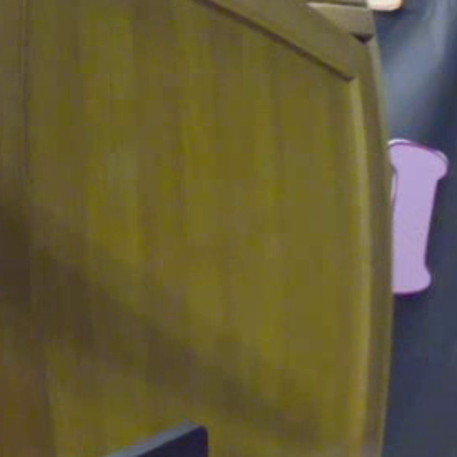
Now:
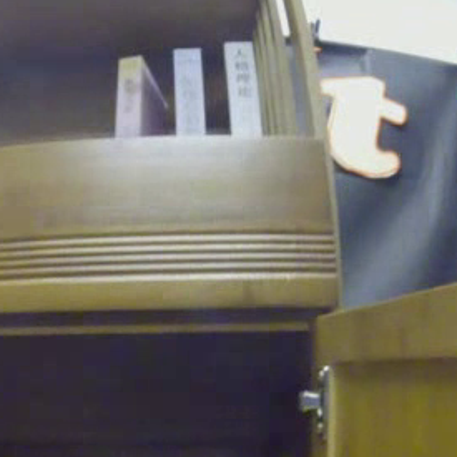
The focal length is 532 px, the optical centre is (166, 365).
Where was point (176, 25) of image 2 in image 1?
out of view
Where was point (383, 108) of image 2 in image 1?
out of view
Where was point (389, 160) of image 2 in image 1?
out of view
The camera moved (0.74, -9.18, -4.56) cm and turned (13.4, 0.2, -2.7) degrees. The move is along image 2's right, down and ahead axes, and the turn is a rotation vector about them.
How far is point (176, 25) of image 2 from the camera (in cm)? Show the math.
In image 1: out of view, so can't triangulate
Estimated depth ≈ 52.9 cm
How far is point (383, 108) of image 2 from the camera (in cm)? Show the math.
In image 1: out of view, so can't triangulate
Estimated depth ≈ 81.4 cm
